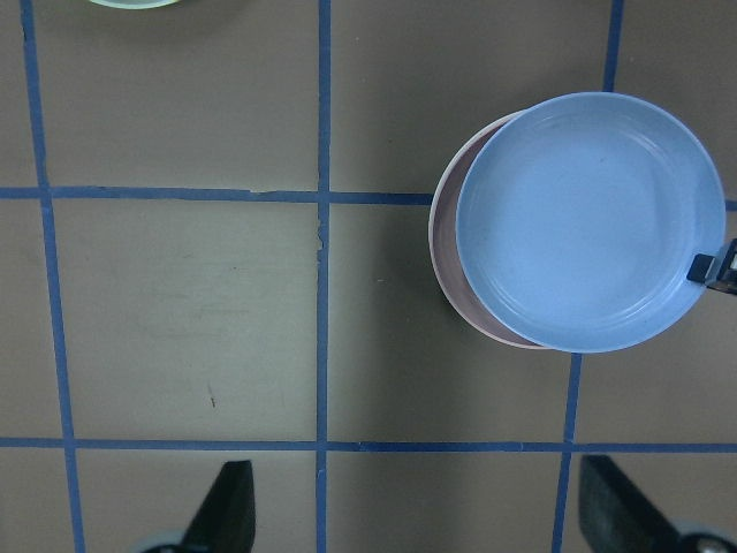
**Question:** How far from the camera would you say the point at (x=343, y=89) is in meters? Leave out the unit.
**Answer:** 0.461

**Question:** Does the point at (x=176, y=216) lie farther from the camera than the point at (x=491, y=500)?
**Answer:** No.

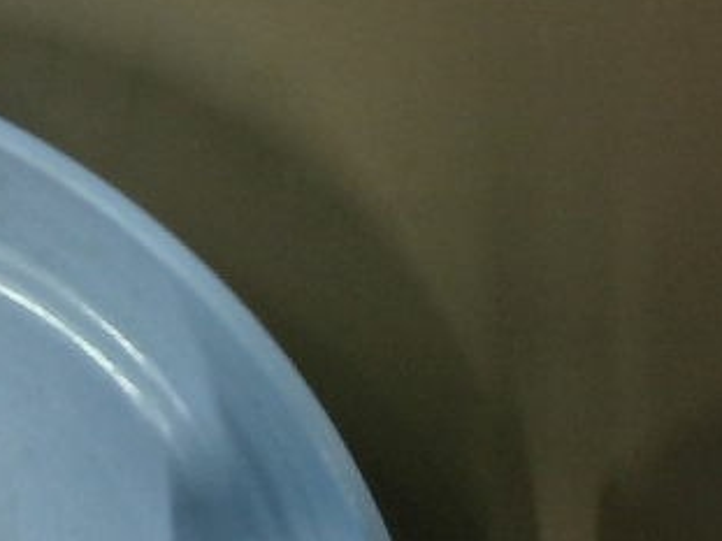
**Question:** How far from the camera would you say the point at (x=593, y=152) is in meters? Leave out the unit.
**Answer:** 0.156

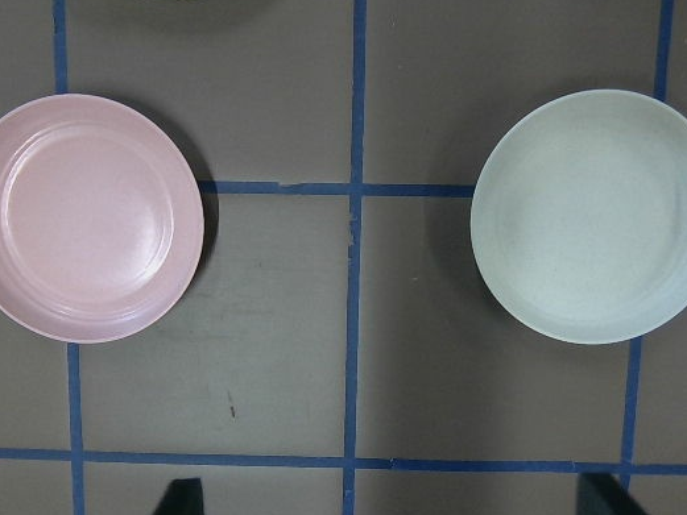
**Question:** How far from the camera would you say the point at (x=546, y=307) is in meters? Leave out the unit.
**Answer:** 0.525

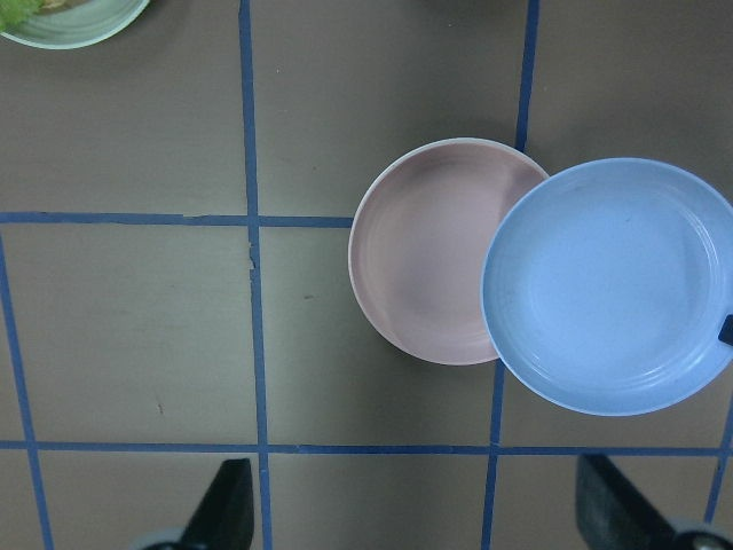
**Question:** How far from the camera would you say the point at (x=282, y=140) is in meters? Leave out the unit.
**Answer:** 0.488

